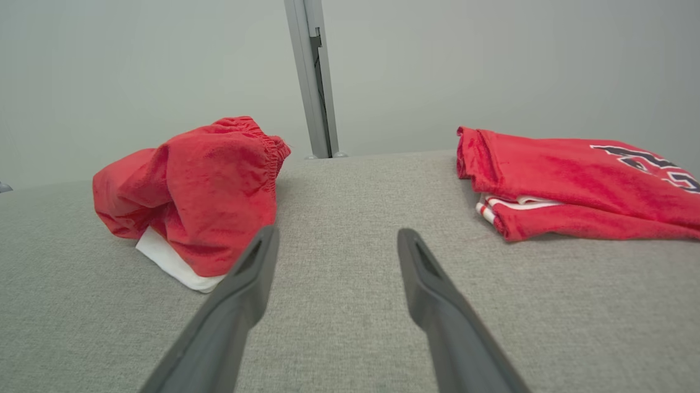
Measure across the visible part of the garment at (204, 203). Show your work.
True span ≈ 15.3 cm
Edges: (120, 237), (277, 175)
Span in pixels = √((277 - 120)² + (237 - 175)²) = 169 px
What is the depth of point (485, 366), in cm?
6.3
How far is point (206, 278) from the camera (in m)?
0.22
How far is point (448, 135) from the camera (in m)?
0.67
